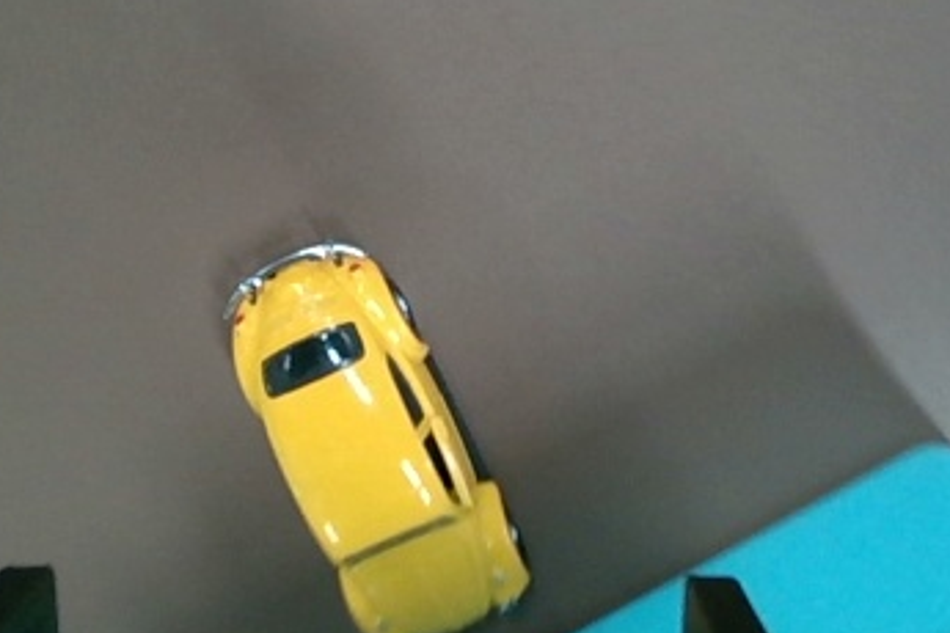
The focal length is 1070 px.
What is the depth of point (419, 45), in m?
0.276
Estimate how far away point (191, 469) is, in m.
0.293
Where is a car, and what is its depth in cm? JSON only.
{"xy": [370, 441], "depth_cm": 26.0}
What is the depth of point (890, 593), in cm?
23.1
